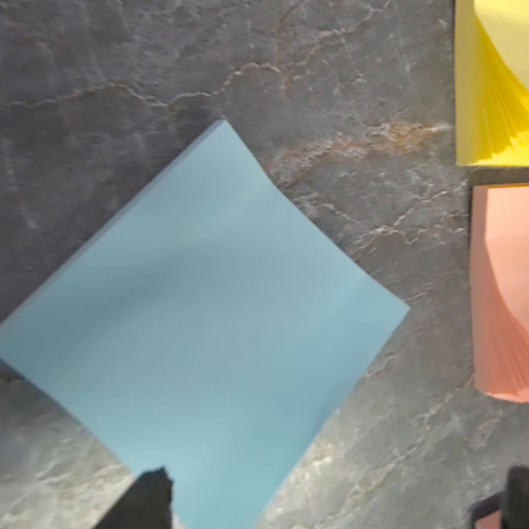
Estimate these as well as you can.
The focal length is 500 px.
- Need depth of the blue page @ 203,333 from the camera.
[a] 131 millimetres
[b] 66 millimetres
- [a] 131 millimetres
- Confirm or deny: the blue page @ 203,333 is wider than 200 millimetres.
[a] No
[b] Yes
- [a] No
